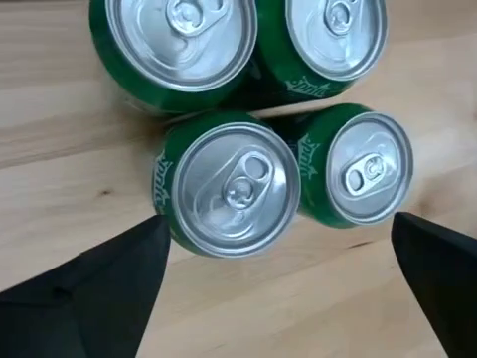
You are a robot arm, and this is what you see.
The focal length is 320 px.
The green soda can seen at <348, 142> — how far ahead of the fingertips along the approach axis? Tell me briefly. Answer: Approx. 2.1 inches.
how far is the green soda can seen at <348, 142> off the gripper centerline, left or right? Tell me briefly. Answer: From here, 1.5 inches to the right.
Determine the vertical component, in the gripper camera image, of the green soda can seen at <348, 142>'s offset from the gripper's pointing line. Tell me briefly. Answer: Looks like 0.7 inches up.
